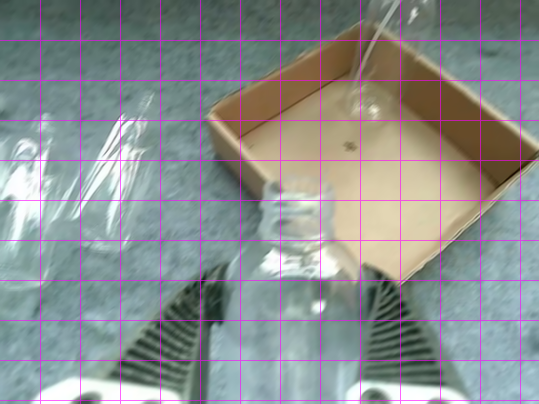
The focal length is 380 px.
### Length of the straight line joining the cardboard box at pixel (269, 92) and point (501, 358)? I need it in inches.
Around 8.7 in.

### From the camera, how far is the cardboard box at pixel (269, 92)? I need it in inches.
Around 10.6 in.

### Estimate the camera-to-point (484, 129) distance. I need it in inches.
Around 10.2 in.

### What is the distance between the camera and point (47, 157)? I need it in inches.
Around 10.5 in.

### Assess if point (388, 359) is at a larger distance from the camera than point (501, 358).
No.

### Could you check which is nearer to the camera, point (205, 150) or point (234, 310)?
Point (234, 310).

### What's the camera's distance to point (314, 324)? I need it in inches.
Around 4.3 in.

